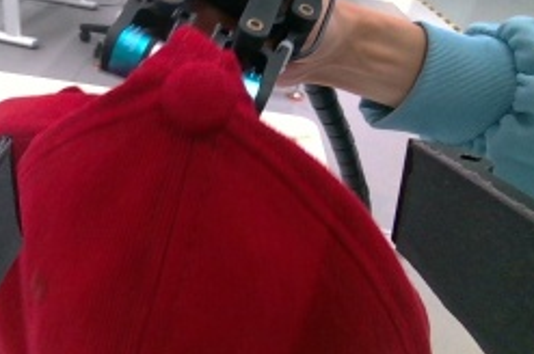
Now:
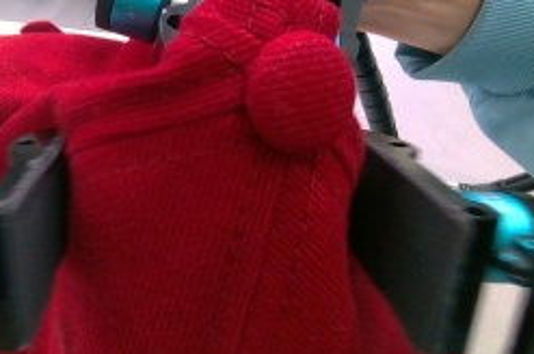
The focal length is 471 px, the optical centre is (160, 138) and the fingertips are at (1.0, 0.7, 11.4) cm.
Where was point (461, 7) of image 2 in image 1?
[406, 69]
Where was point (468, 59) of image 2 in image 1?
[414, 112]
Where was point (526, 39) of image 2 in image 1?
[460, 98]
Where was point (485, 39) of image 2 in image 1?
[426, 97]
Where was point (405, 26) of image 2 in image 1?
[361, 83]
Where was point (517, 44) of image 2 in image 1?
[453, 102]
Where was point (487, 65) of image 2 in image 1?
[432, 118]
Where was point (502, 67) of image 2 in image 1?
[445, 121]
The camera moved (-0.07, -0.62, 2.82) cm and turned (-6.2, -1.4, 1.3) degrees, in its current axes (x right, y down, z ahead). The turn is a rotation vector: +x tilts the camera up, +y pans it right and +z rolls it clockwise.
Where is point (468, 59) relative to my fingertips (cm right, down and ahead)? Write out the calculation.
In image 1: (414, 112)
Lens distortion: small
Corrected for the turn = (414, 112) rotated by (6.2, 1.4, -1.3) degrees = (431, 54)
Parallax in x = 431 - 468 = -37 px
Pixels from centre = 431 - 160 = 271 px
Depth = (focal length · move right - pixels from centre · move ahead) / parallax = (471 · (-0.07) - 271 · 2.82) / (-37) = (-32.97 - 764.22) / (-37) = -797.19 / (-37) = 21.5 cm
Right of the camera = (x - centre x) · depth / focal length = (468 - 160) · 21.5 / 471 = 14.1 cm
Down from the camera = (y - centre y) · depth / focal length = (59 - 138) · 21.5 / 471 = -3.6 cm
From the fingertips = (right, down, depth) - fingertips = (14.1, -3.6, 21.5) - (1.0, 0.7, 11.4) = (13.1, -4.3, 10.1) cm
Between the fingers? no
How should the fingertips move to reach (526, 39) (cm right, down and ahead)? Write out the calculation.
In image 1: (460, 98)
Lens distortion: small
Corrected for the turn = (460, 98) rotated by (6.2, 1.4, -1.3) degrees = (480, 38)
Parallax in x = 480 - 526 = -46 px
Pixels from centre = 480 - 160 = 320 px
Depth = (focal length · move right - pixels from centre · move ahead) / parallax = (471 · (-0.07) - 320 · 2.82) / (-46) = (-32.97 - 902.4) / (-46) = -935.37 / (-46) = 20.3 cm
Right of the camera ≈ 16.0 cm
Down from the camera ≈ -4.3 cm
From the fingertips = (right, down, depth) - fingertips = (16.0, -4.3, 20.3) - (1.0, 0.7, 11.4) = (15.0, -5.0, 8.9) cm
Between the fingers? no
